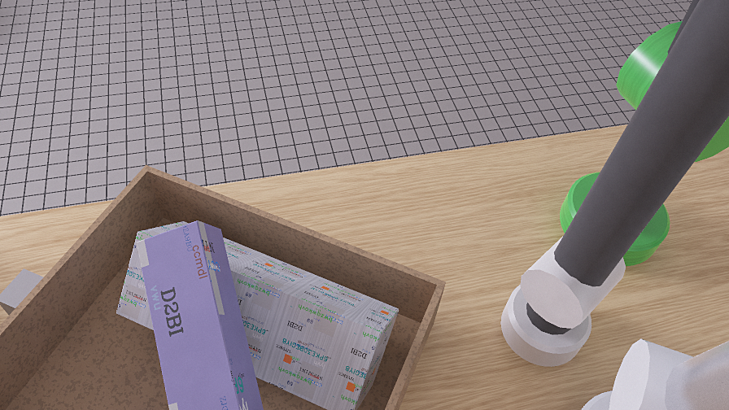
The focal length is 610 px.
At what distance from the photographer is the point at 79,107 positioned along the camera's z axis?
1918mm

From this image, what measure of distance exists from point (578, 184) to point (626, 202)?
261 millimetres

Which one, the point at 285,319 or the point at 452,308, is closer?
the point at 285,319

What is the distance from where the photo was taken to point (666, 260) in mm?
629

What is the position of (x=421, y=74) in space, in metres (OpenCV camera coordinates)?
(0.198, -0.451, 2.104)

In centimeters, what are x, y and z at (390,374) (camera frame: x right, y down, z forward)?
(2.3, 14.9, 53.4)

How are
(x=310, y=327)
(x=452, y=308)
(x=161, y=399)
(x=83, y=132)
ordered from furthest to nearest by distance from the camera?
(x=83, y=132) → (x=452, y=308) → (x=161, y=399) → (x=310, y=327)

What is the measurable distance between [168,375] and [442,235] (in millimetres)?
315

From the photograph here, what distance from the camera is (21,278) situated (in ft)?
1.768

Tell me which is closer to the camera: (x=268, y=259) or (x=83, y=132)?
(x=268, y=259)

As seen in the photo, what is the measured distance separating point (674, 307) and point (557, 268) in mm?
205

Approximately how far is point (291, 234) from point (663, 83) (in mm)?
327

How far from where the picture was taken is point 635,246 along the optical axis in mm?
596

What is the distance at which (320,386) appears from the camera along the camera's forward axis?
46.5 cm

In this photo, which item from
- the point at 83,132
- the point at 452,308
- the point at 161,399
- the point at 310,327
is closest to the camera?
the point at 310,327

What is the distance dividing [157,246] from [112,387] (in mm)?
154

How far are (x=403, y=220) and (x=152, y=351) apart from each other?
0.276 m

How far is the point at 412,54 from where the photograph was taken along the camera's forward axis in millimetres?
2168

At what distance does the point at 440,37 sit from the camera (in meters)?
2.238

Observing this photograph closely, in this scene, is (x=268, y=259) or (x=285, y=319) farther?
(x=268, y=259)

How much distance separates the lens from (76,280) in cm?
52.7

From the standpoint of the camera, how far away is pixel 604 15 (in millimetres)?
2383

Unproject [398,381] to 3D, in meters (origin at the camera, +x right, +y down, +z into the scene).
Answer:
(0.025, 0.132, 0.456)
